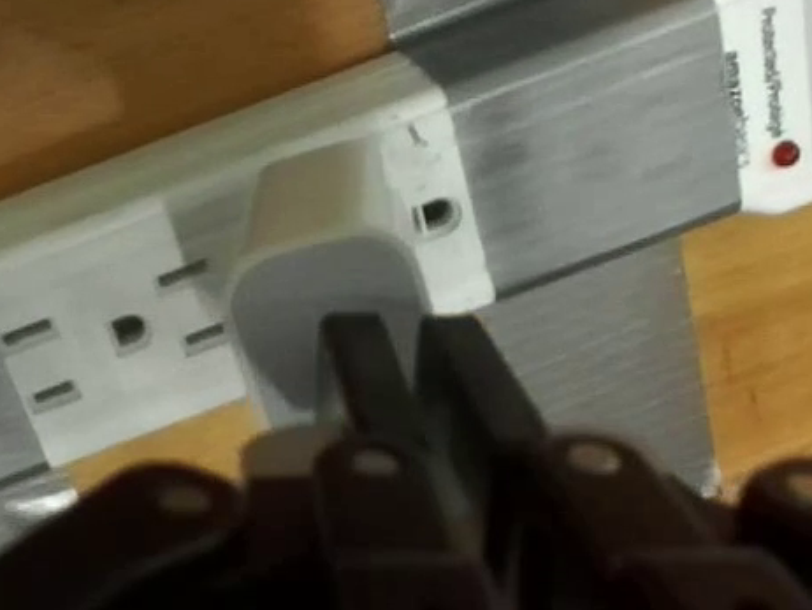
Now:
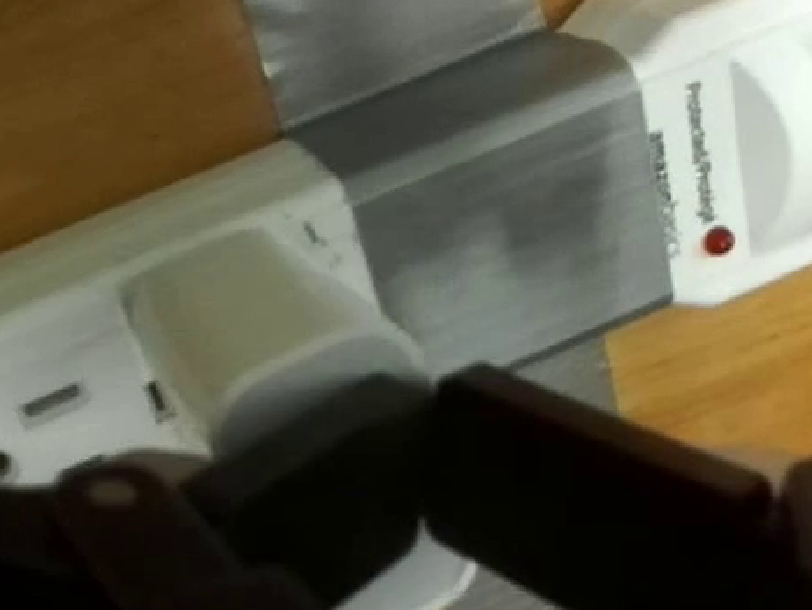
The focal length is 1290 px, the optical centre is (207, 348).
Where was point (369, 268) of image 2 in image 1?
[464, 168]
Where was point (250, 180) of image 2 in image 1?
[364, 85]
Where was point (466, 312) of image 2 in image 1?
[546, 212]
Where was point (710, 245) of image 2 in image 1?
[778, 158]
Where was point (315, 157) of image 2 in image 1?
[420, 67]
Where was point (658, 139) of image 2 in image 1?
[733, 59]
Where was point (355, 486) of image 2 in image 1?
moved
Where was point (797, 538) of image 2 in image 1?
on the gripper
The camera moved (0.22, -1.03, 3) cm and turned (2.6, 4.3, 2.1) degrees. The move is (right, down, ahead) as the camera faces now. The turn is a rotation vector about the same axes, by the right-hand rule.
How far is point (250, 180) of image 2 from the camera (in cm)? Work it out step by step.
Same point in image 1: (364, 85)
Lens distortion: small
Corrected for the turn = (364, 85) rotated by (-2.6, -4.3, -2.1) degrees = (257, 143)
Parallax in y = 143 - 180 = -37 px
Pixels from centre = 143 - 348 = -205 px
Depth = (focal length * move down - pixels from centre * move ahead) / parallax = (1290 * (-1.03) - (-205) * 3) / (-37) = (-1328.7 - (-615)) / (-37) = -713.7 / (-37) = 19.3 cm
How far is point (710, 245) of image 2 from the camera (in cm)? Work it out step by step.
Same point in image 1: (778, 158)
Lens distortion: small
Corrected for the turn = (778, 158) rotated by (-2.6, -4.3, -2.1) degrees = (657, 204)
Parallax in x = 657 - 710 = -53 px
Pixels from centre = 657 - 207 = 450 px
Depth = (focal length * move right - pixels from centre * move ahead) / parallax = (1290 * 0.22 - 450 * 3) / (-53) = (283.8 - 1350) / (-53) = -1066.2 / (-53) = 20.1 cm
